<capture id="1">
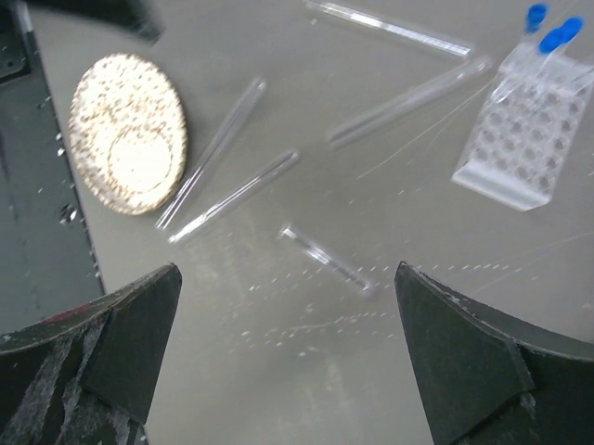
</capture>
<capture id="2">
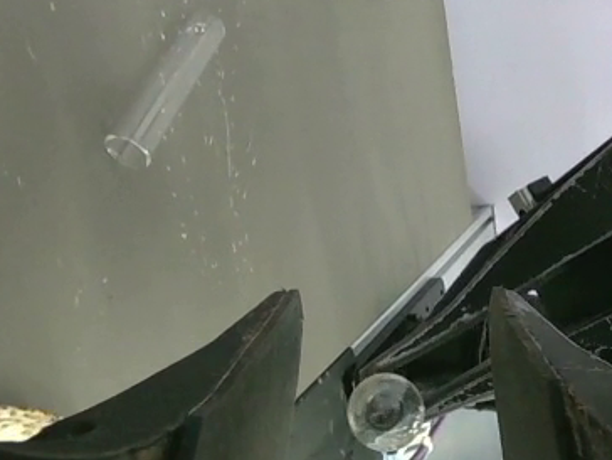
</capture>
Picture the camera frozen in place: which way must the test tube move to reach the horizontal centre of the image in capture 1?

left

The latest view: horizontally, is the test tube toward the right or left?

left

